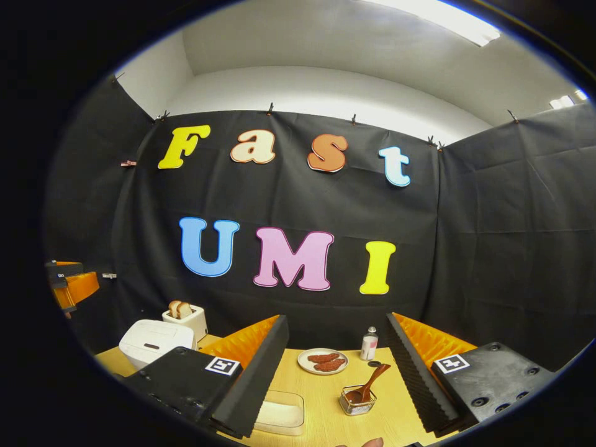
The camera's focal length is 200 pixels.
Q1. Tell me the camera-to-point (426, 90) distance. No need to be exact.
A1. ~50 inches.

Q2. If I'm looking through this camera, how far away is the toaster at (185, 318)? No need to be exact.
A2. ~25 inches.

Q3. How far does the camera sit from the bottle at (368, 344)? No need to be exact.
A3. ~23 inches.

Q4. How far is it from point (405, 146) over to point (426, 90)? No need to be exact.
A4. ~48 inches.

